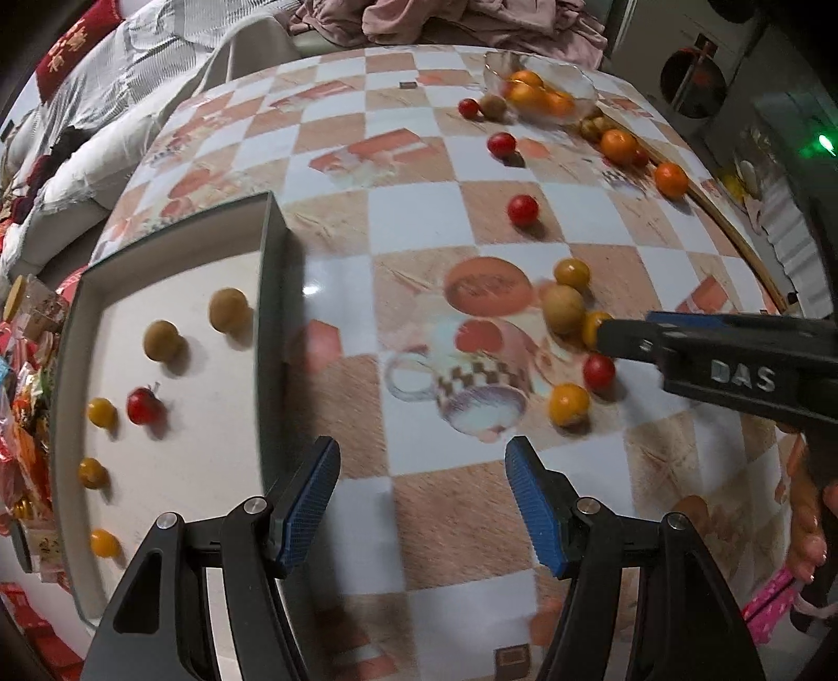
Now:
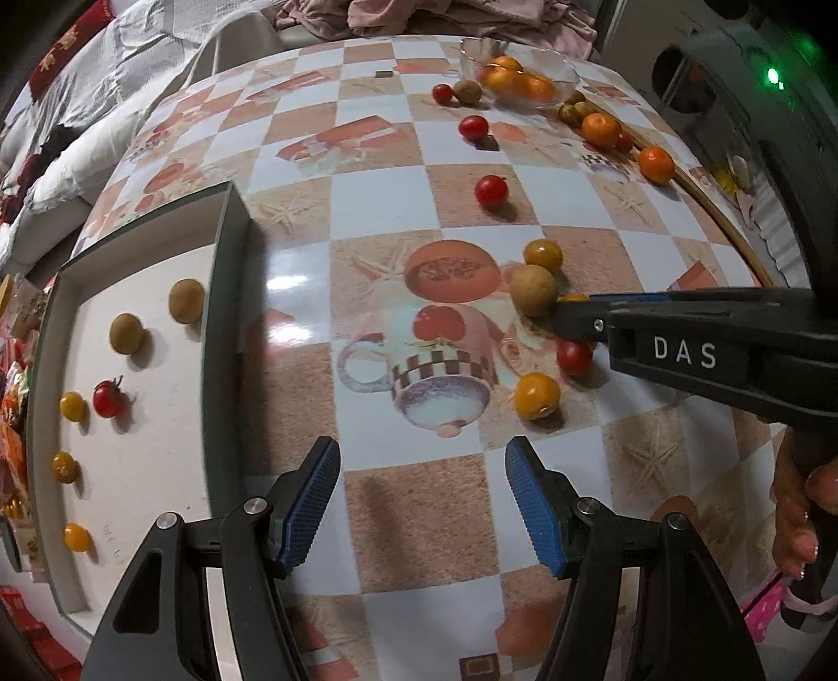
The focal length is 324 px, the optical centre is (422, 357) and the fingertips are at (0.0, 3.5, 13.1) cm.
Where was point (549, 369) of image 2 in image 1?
[579, 379]
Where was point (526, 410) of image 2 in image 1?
[560, 417]
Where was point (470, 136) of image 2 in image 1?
[498, 153]
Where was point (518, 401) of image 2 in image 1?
[552, 408]
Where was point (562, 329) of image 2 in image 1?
[605, 347]
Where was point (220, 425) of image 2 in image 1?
[270, 433]
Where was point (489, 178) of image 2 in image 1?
[521, 198]
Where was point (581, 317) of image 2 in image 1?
[626, 337]
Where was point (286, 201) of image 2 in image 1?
[323, 212]
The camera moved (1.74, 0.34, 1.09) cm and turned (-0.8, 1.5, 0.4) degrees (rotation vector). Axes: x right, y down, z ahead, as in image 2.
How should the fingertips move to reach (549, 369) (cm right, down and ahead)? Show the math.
Same point in image 1: (579, 379)
Lens distortion: too large to triangulate
Depth: about 15.8 cm
Right of the camera: about 6.6 cm
Down from the camera: about 0.6 cm
From the fingertips = (right, down, depth) - fingertips = (6.6, 0.6, 15.8) - (0.0, 3.5, 13.1) = (6.6, -2.9, 2.7) cm
Would closing now pinch that exact spot? no
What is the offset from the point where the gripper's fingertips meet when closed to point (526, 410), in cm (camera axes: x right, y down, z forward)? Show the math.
Same point in image 1: (560, 417)
Lens distortion: too large to triangulate
Depth: about 13.8 cm
Right of the camera: about 4.6 cm
Down from the camera: about 2.3 cm
From the fingertips = (right, down, depth) - fingertips = (4.6, 2.3, 13.8) - (0.0, 3.5, 13.1) = (4.6, -1.2, 0.7) cm
Would closing now pinch that exact spot? maybe
